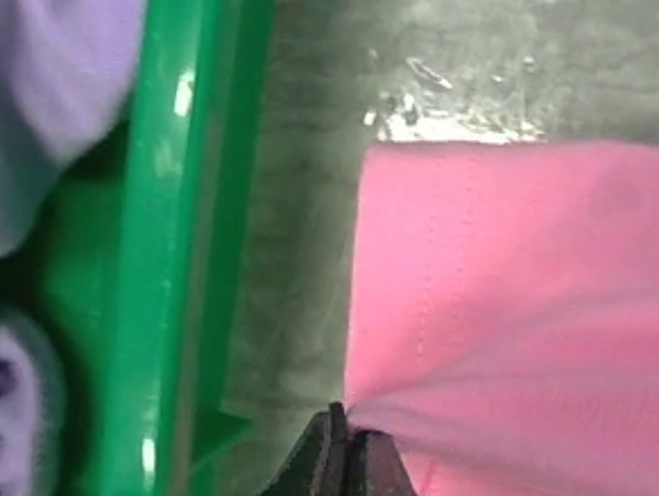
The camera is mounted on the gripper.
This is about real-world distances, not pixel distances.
The straight-line distance between pixel (x=370, y=302) and pixel (x=352, y=433) is 5.4 centimeters.
The real-world distance between pixel (x=420, y=417) and pixel (x=277, y=429) is approximately 5.0 centimeters.
From the lens, pixel (x=98, y=343) is about 21.1 centimeters away.
Along the camera's viewing axis, pixel (x=433, y=87) is 18.9 centimeters out.
The depth of pixel (x=370, y=302) is 18.3 centimeters.
Comparing pixel (x=277, y=429) with pixel (x=420, y=417), the object at greater depth is pixel (x=277, y=429).
The distance from the camera to pixel (x=352, y=433) is 13.3 centimeters.
